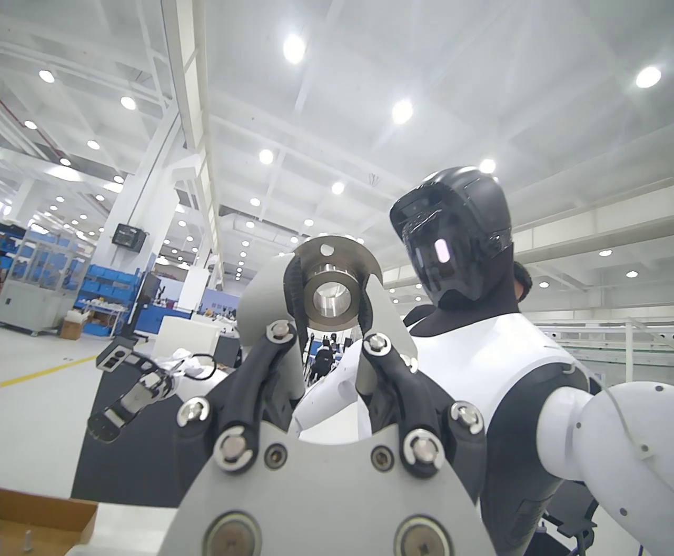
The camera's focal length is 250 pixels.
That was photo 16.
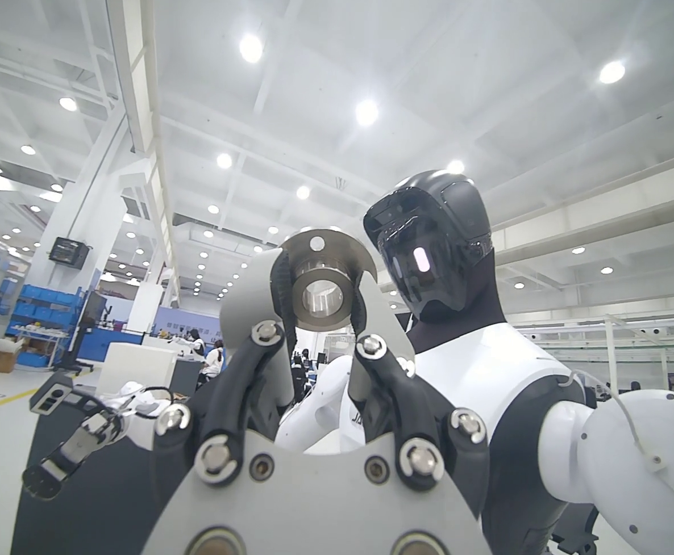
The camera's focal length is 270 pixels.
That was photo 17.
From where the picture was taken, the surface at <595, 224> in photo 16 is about 18.1 feet away.
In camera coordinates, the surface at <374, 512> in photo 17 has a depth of 0.2 feet.
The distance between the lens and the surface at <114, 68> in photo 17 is 13.9 feet.
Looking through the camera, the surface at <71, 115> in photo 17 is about 15.9 feet away.
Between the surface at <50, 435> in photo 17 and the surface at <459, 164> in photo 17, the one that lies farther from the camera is the surface at <459, 164> in photo 17.
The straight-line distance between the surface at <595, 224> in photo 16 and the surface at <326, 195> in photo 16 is 22.2 feet.
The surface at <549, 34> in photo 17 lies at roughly 13.4 feet from the camera.
